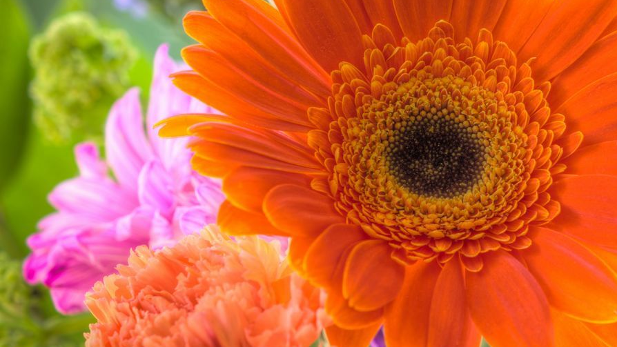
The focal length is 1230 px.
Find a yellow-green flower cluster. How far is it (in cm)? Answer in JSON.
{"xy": [78, 75], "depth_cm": 30.1}
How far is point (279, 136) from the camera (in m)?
0.225
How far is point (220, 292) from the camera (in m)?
0.199
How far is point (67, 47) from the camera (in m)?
0.302
